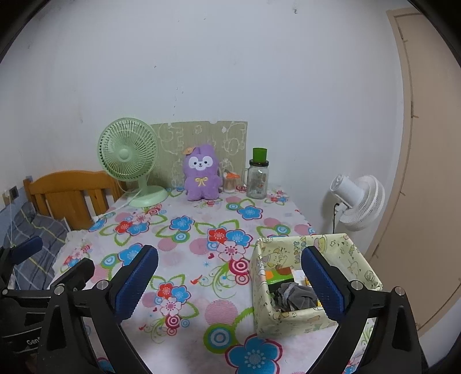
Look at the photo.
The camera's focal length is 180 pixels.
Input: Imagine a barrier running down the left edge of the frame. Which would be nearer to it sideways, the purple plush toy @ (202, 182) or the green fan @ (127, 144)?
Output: the green fan
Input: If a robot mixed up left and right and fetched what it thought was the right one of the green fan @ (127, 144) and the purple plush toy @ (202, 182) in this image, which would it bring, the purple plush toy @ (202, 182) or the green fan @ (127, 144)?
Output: the green fan
